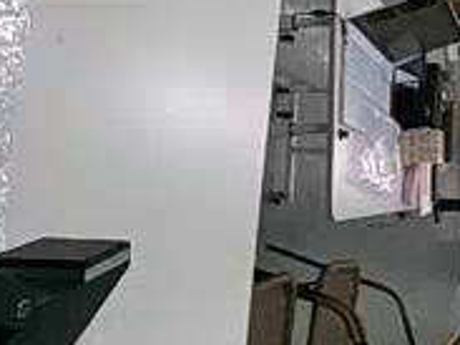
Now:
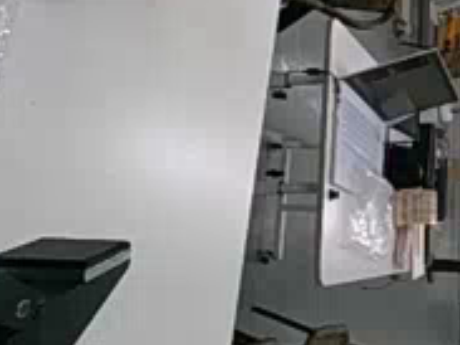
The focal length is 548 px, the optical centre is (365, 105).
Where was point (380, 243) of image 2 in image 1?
[389, 180]
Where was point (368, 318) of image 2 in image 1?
[380, 255]
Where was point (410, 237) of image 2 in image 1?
[418, 176]
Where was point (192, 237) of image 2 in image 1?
[213, 170]
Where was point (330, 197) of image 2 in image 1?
[340, 136]
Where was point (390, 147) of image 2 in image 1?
[397, 88]
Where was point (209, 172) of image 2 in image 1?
[227, 109]
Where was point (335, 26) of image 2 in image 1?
out of view
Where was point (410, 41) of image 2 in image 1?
out of view
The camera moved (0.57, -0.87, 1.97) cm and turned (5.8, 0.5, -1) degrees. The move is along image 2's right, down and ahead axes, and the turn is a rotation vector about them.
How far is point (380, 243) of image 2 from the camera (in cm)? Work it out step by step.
In image 1: (389, 180)
Lens distortion: small
Without the rotation = (389, 180) rotated by (-5.8, -0.5, 1) degrees = (383, 238)
Parallax in y = 238 − 243 = -5 px, too small to triangulate
Depth by eye ≈ 145.8 cm
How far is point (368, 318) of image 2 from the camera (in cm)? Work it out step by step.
In image 1: (380, 255)
Lens distortion: small
Without the rotation = (380, 255) rotated by (-5.8, -0.5, 1) degrees = (372, 317)
Parallax in x = 372 − 368 = 4 px, too small to triangulate
Depth by eye ≈ 406.9 cm
